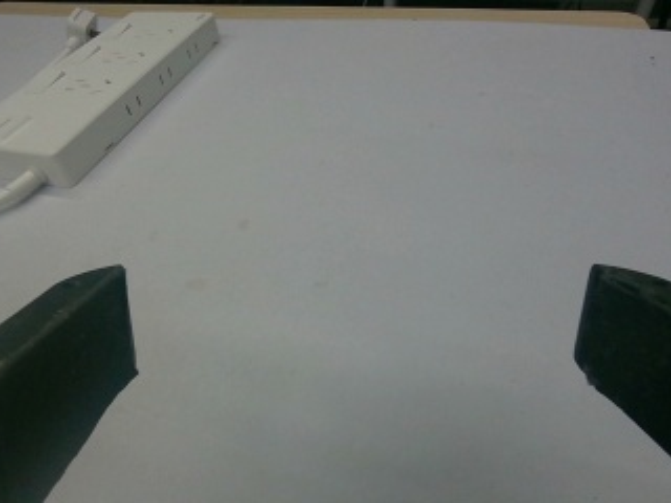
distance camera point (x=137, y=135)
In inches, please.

Approximately 12.3 in.

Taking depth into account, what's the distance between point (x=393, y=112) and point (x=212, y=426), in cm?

Approximately 23.2 cm.

